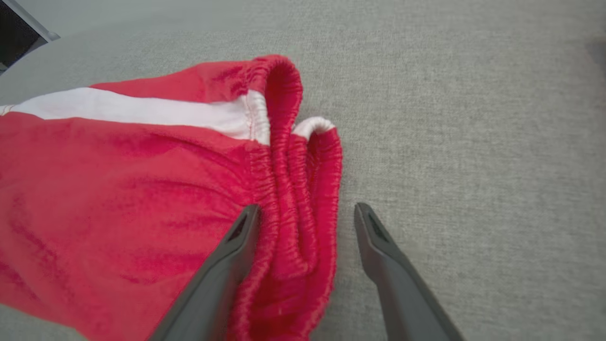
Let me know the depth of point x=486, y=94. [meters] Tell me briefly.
Point x=486, y=94 appears at a camera distance of 0.122 m.
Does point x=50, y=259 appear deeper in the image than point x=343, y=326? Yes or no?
yes
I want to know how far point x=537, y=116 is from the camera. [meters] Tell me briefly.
The range from the camera to point x=537, y=116 is 0.110 m.
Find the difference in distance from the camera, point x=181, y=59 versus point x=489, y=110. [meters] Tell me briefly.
How much farther point x=181, y=59 is than point x=489, y=110 from the camera: 0.084 m.
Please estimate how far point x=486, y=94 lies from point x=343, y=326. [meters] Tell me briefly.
As the crow flies, point x=486, y=94 to point x=343, y=326 is 0.138 m.
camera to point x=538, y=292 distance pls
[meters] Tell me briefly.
The distance between the lens and point x=538, y=292 is 0.082 m.
